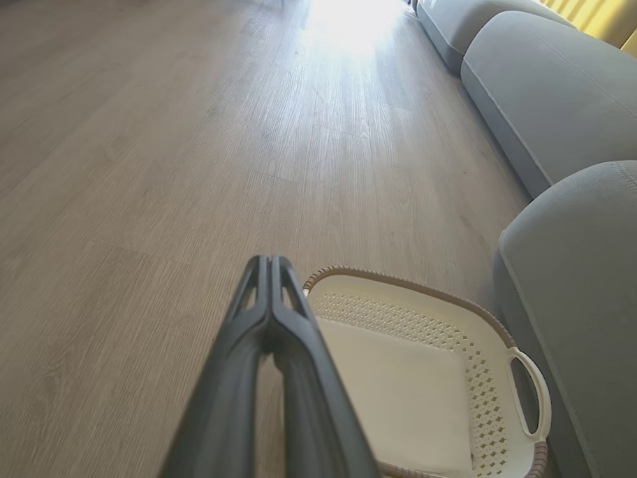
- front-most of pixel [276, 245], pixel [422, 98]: Pixel [276, 245]
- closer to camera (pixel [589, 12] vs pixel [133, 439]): Pixel [133, 439]
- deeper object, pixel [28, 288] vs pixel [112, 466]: Pixel [28, 288]
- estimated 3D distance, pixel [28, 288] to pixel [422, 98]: 1490 mm
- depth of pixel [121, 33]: 1158 mm
